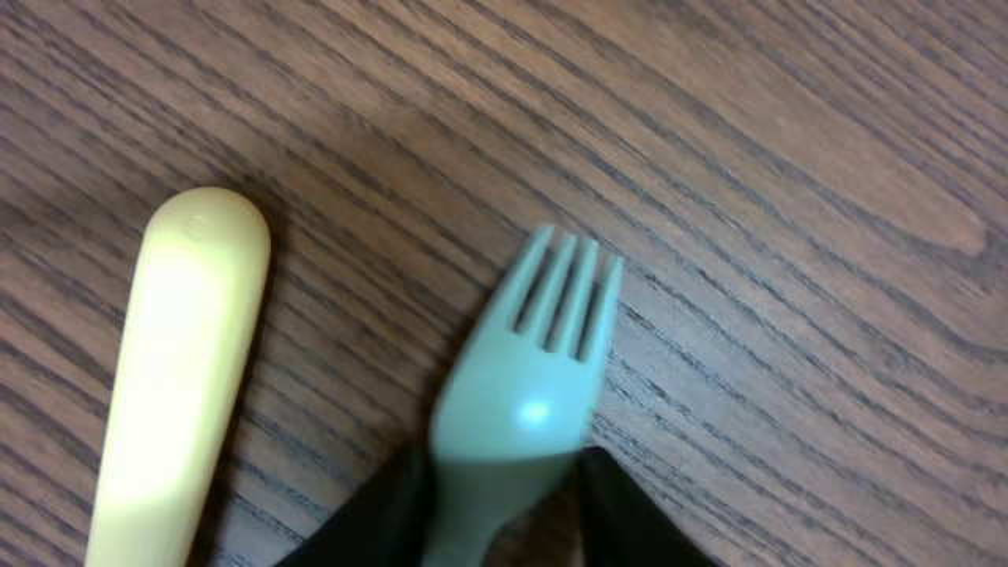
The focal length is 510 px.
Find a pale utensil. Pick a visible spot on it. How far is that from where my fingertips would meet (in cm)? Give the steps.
Where the fingertips would meet: at (500, 466), depth ~ 9.5 cm
Pale utensil: at (205, 251), depth ~ 8.9 cm
Forward = object depth - fingertip depth = 8.9 - 9.5 = -0.6 cm
Right of the fingertips ~ -5.1 cm
Down from the fingertips ~ -4.0 cm
Straight-line distance = sqrt(forward**2 + right**2 + down**2) = sqrt((-0.6)**2 + (-5.1)**2 + (-4.0)**2) = 6.5 cm
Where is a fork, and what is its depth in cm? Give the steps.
Position in the image: (515, 402)
Edges: (449, 375), (583, 438)
Apparent span = sqrt((583 - 449)**2 + (438 - 375)**2) = 148 px
Real span ~ 2.8 cm
Distance = focal length * real span / apparent span = 510 * 2.8 / 148 = 9.6 cm
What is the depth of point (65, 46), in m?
0.098
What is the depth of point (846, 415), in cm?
10.6
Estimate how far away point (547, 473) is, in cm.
9.3
